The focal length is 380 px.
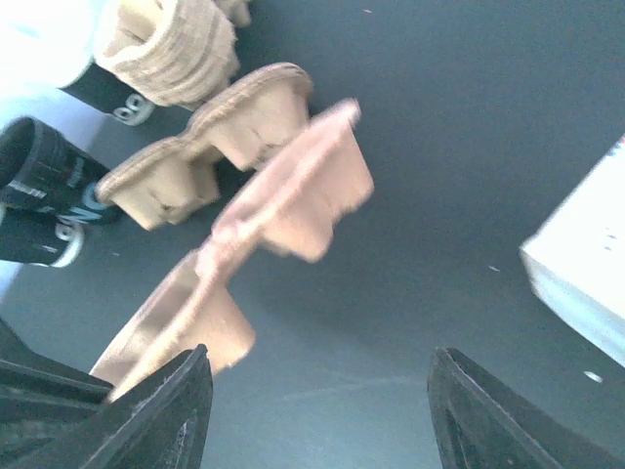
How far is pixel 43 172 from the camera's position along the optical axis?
13.99 inches

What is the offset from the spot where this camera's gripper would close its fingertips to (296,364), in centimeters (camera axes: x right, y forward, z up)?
(-1.2, 19.7, -6.6)

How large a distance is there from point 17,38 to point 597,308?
1.955 ft

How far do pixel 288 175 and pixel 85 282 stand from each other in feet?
1.169

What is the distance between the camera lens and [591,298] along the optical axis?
0.430 feet

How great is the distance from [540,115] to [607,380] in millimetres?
179

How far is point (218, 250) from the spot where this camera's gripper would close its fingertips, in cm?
8.8

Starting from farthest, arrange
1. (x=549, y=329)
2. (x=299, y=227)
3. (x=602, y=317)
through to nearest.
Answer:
1. (x=549, y=329)
2. (x=299, y=227)
3. (x=602, y=317)

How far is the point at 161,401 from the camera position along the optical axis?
68 mm

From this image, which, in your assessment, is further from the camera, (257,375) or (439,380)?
(257,375)

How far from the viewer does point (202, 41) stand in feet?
1.164

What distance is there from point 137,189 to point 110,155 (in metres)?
0.211

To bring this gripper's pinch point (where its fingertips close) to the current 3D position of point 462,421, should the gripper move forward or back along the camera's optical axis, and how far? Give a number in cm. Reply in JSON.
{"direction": "back", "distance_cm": 1.9}

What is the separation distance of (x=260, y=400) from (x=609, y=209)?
0.257 metres

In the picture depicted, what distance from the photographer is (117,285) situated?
0.410m

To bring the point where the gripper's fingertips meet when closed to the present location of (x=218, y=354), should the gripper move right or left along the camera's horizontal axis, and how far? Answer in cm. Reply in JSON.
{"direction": "left", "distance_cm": 4.2}

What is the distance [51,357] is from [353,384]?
0.354m

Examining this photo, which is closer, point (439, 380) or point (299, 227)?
point (439, 380)

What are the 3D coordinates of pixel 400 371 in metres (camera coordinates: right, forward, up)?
(0.063, 0.259, -0.092)

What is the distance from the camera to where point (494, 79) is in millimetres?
297

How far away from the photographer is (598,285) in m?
0.126

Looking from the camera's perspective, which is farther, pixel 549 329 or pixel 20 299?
pixel 20 299

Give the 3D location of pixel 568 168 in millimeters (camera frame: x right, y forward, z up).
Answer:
(175, 254, 45)

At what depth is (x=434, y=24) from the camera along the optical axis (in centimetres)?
33.9

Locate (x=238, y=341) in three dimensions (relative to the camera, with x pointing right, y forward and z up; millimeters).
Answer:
(-32, 173, -48)

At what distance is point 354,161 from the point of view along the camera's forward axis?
0.699ft

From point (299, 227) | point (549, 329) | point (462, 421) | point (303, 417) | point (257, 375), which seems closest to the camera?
point (462, 421)
